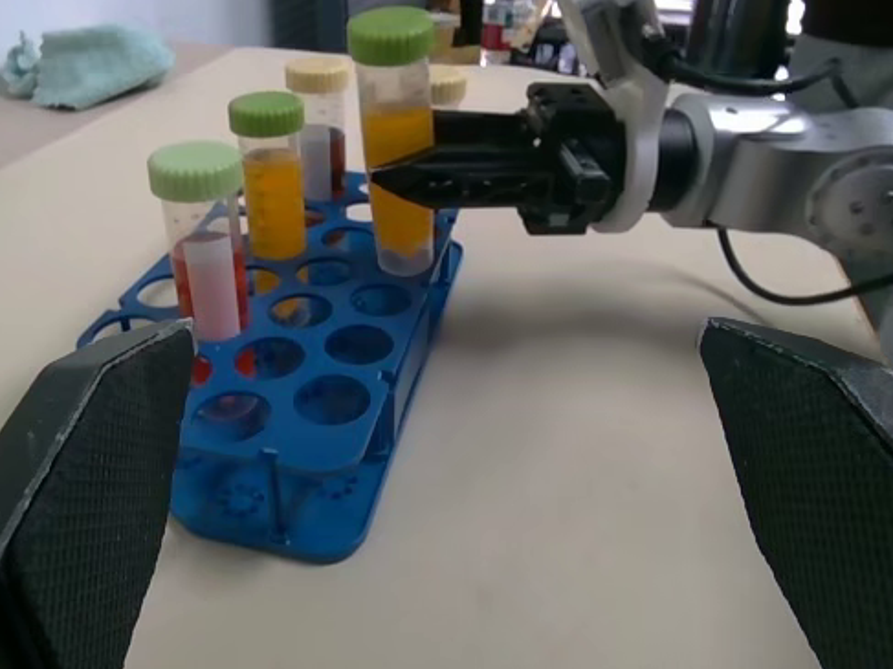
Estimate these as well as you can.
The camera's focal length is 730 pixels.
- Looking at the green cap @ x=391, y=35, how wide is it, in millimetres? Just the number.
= 32
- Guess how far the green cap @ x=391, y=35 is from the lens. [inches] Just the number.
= 10.6
